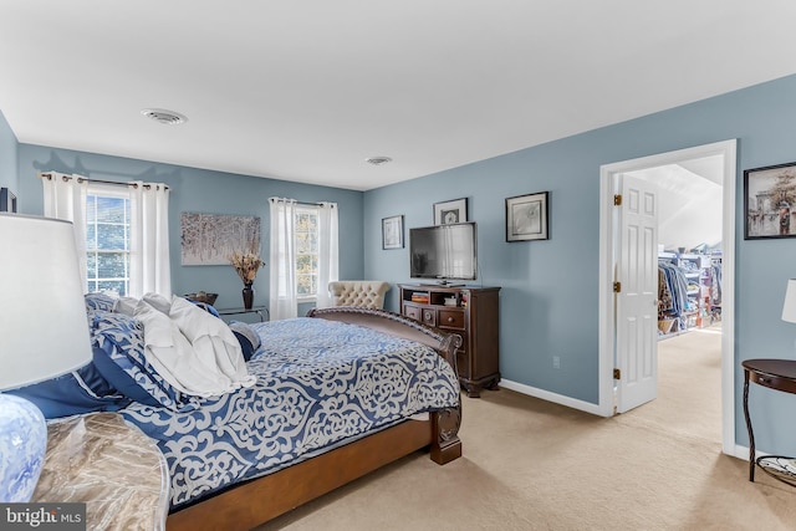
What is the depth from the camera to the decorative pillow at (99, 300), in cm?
223.6
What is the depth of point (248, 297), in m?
4.78
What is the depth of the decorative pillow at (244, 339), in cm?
234.7
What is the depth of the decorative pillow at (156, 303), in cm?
229.3
